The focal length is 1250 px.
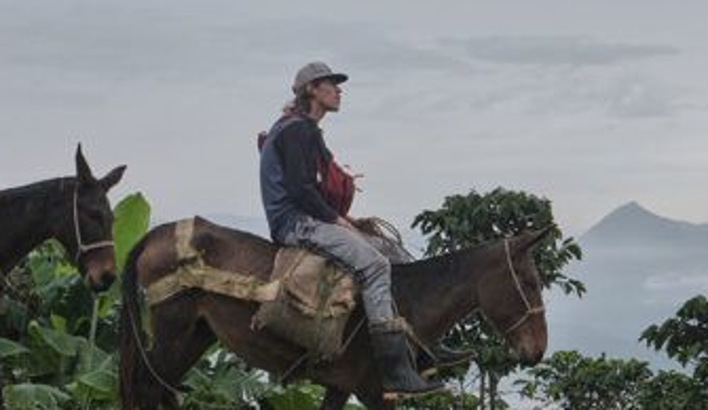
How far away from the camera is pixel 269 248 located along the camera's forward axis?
7.97 m

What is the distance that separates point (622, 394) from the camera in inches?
352

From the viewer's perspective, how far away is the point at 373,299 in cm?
740

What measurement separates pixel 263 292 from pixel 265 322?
0.61 ft

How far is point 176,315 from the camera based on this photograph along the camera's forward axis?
26.5 ft

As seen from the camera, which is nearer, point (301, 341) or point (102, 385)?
point (301, 341)

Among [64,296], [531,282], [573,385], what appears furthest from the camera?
[64,296]

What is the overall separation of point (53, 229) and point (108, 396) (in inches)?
93.6

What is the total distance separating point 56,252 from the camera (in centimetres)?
1296

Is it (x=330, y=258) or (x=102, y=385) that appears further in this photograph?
(x=102, y=385)

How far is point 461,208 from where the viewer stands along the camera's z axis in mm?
9584

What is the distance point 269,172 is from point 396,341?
4.55ft

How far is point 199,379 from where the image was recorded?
34.1 ft

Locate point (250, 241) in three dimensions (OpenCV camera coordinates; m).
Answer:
(-0.67, 0.24, 8.06)

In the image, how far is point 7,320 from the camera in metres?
11.8

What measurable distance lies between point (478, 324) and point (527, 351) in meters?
2.23

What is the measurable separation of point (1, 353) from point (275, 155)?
14.4ft

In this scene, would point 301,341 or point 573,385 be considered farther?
point 573,385

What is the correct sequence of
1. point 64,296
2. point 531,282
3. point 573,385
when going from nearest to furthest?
1. point 531,282
2. point 573,385
3. point 64,296

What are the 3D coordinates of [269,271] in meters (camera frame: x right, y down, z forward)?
(-0.53, 0.42, 7.82)

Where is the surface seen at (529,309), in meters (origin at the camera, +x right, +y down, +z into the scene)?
(1.06, 0.63, 7.48)

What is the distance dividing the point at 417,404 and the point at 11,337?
3965 mm

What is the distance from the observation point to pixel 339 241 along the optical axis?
24.9ft
